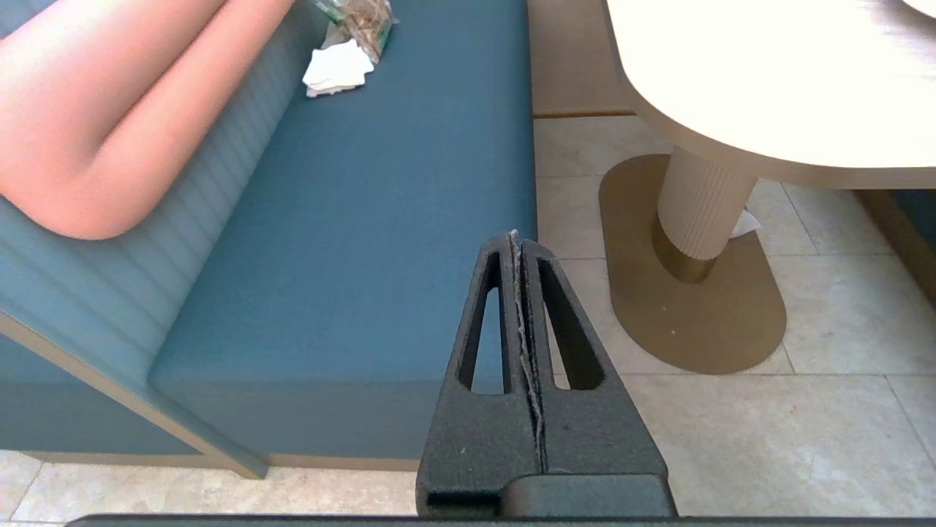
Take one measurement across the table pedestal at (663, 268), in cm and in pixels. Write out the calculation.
True size ≈ 38.4 cm
Edge pixels: (610, 281), (760, 247)
Size in the image = √((760 − 610)² + (281 − 247)²) = 154 px
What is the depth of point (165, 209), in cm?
62.8
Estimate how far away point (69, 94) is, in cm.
46.5
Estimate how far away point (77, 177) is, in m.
0.469
